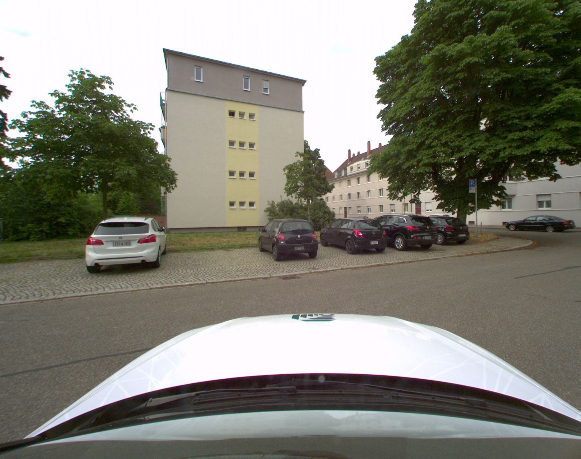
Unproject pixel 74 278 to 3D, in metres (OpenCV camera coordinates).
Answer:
(-5.73, 1.27, 7.54)

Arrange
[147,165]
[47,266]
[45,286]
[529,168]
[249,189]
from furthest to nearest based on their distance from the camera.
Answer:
[249,189] > [529,168] > [147,165] > [47,266] > [45,286]

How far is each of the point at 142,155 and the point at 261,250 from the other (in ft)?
21.8

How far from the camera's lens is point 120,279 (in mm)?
7416

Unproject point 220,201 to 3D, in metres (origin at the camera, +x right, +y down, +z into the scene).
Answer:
(-6.22, -2.52, 23.90)

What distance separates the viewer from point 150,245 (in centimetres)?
803

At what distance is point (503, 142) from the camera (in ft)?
40.5

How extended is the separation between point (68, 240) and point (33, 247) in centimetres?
421

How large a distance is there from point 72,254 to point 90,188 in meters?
2.87

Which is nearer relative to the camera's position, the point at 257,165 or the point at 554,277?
the point at 554,277

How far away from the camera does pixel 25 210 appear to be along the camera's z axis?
16.3m

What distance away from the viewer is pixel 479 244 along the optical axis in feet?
41.8

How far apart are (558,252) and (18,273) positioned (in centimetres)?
1868

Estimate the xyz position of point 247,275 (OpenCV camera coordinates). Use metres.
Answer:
(-1.21, 1.28, 7.72)

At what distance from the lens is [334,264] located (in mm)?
8775

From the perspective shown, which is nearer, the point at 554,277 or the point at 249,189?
the point at 554,277

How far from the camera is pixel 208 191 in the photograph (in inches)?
925

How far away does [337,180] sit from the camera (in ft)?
202

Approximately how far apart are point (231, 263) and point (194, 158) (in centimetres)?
1672

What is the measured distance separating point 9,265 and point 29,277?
3.00 metres

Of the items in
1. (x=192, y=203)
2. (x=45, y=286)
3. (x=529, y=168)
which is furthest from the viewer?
(x=192, y=203)

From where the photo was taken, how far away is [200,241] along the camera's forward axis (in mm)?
15068

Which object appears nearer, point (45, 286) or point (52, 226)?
point (45, 286)
